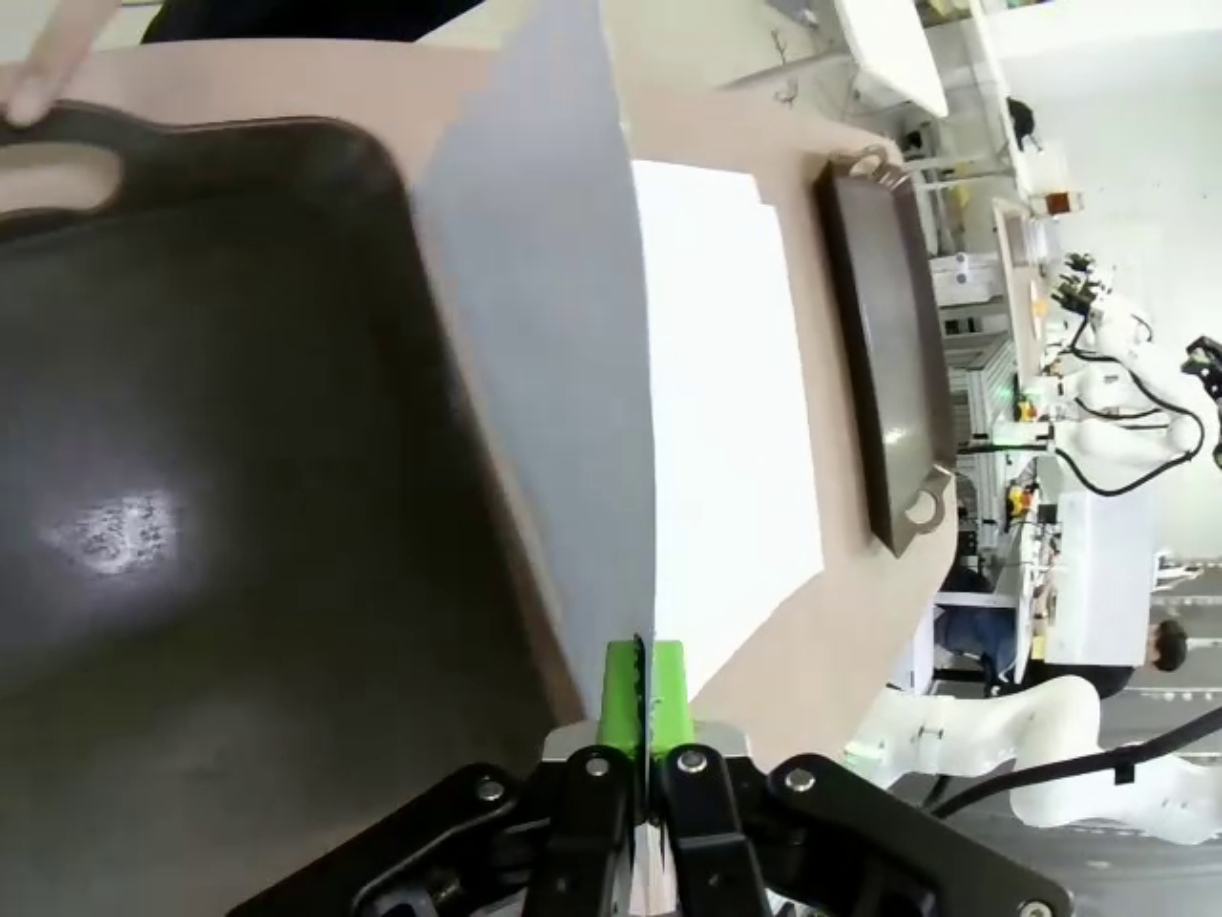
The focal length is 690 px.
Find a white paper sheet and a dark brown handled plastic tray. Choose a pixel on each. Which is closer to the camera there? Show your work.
White paper sheet: pixel (739, 545), depth ≈ 45.4 cm
Dark brown handled plastic tray: pixel (867, 205), depth ≈ 66.9 cm
Depths: 45.4 < 66.9
Answer: white paper sheet
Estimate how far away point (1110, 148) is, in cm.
342.4
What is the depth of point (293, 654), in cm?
22.1
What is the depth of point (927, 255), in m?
0.759
